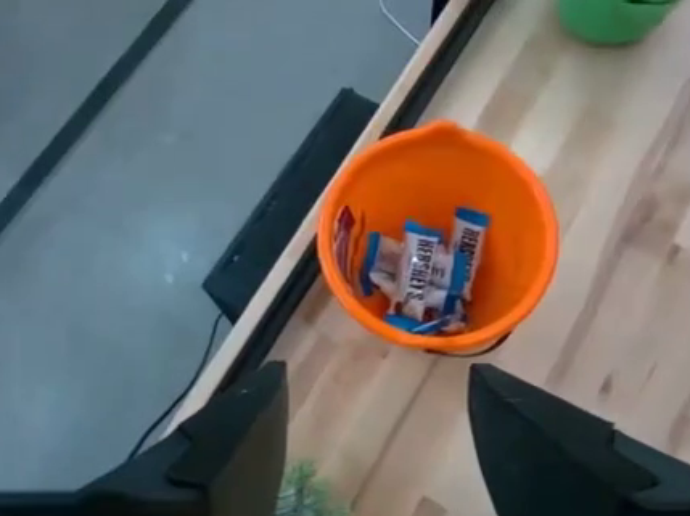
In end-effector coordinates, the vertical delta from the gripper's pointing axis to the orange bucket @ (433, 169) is 0.7 centimeters up.
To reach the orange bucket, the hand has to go right.
